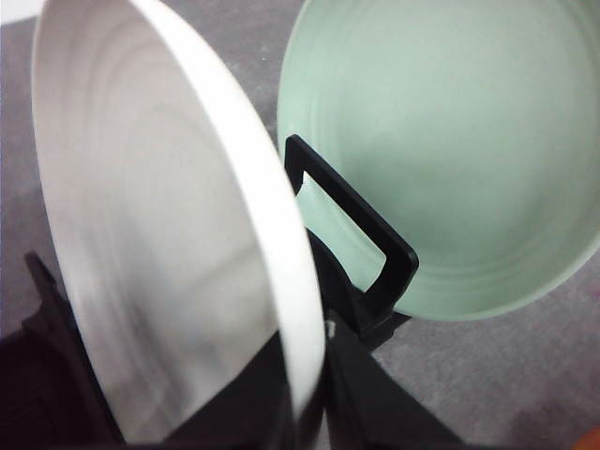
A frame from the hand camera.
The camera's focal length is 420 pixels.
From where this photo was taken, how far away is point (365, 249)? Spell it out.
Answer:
twenty-six centimetres
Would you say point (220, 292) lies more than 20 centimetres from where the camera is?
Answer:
nope
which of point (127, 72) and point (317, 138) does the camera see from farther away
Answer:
point (317, 138)
